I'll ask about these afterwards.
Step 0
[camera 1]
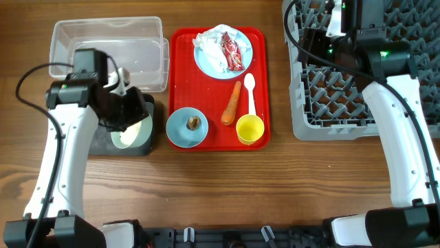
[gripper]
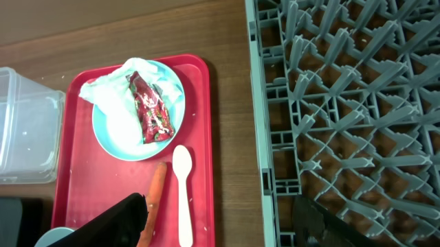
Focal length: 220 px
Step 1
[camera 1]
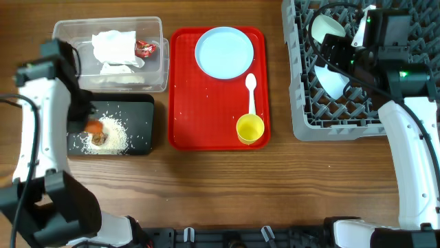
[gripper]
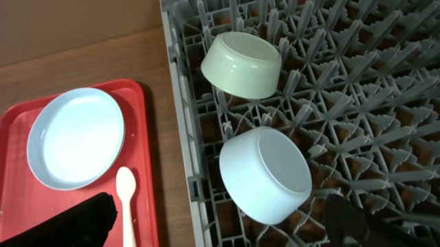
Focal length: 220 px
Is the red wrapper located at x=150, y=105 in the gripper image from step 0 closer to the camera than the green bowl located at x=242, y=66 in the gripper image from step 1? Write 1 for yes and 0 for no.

0

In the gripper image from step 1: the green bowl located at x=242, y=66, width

0.103m

